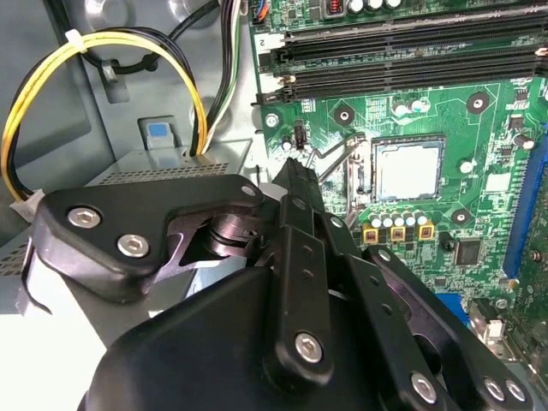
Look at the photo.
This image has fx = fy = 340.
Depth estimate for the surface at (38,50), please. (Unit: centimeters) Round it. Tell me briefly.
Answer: 18 cm, roughly.
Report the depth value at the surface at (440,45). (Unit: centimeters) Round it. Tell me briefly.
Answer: 18 cm, roughly.
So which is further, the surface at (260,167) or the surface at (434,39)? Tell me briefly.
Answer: The surface at (260,167) is deeper.
